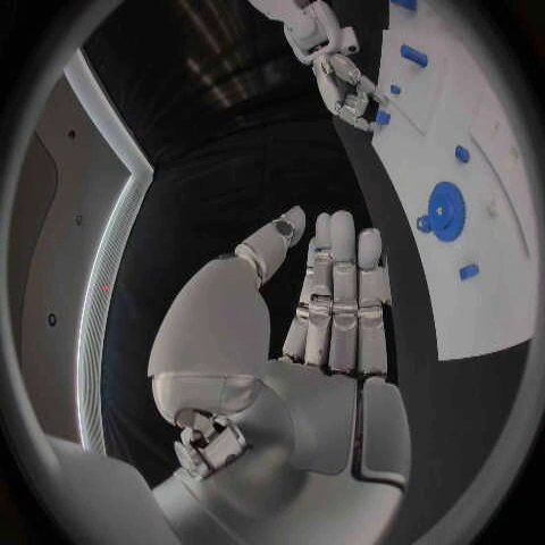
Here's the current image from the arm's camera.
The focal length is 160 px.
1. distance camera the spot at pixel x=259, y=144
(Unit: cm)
91.9 centimeters
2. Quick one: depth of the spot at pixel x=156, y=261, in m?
0.841 meters
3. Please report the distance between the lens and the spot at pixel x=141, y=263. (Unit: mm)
877 millimeters
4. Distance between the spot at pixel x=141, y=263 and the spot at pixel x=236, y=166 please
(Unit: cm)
88.6 centimeters
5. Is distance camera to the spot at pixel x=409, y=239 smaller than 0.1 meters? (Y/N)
N
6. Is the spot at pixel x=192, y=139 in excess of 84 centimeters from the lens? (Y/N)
Y
